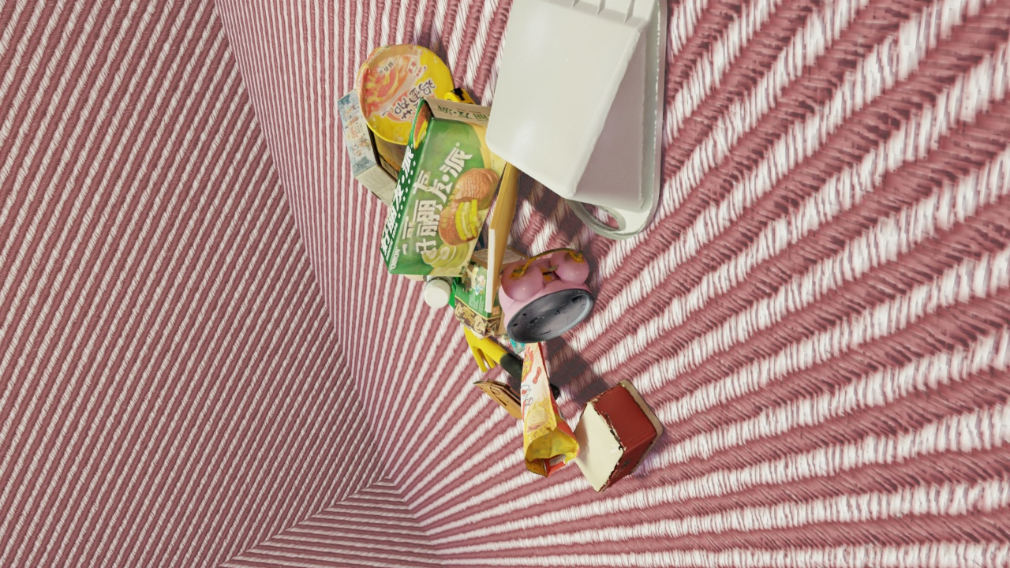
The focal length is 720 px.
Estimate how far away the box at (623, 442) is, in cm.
96.2
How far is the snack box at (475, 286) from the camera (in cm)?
105.8
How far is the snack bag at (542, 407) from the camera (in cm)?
103.1
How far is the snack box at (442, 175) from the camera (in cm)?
95.1
